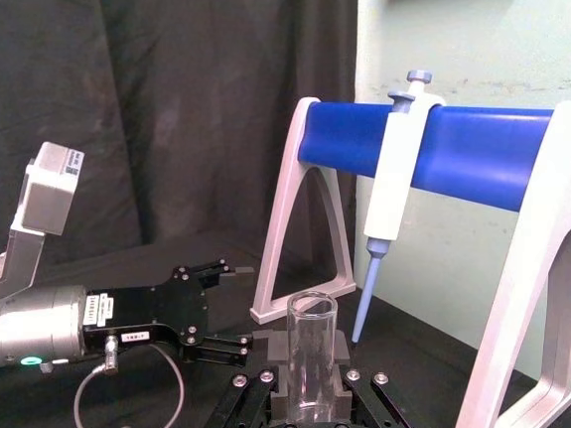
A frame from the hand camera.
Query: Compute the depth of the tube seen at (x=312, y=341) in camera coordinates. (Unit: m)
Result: Roughly 0.133 m.
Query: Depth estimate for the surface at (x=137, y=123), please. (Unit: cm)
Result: Roughly 67.7 cm.
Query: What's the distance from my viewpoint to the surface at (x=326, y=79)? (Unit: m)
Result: Roughly 0.812 m.
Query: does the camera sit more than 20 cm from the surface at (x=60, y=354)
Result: Yes.
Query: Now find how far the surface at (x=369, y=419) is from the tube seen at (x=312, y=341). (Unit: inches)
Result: Roughly 1.2 in.
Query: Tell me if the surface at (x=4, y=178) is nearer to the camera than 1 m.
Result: Yes.
